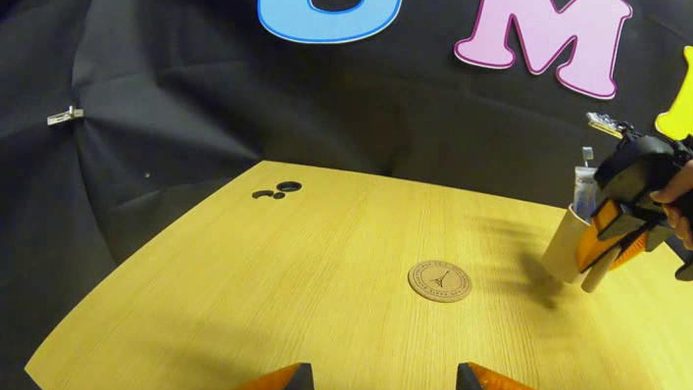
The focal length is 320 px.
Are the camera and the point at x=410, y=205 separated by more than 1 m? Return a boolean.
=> false
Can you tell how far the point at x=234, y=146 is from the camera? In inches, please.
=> ~28.7 in
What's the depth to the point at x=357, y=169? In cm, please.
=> ~73.1 cm
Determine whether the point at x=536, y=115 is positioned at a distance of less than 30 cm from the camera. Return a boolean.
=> false
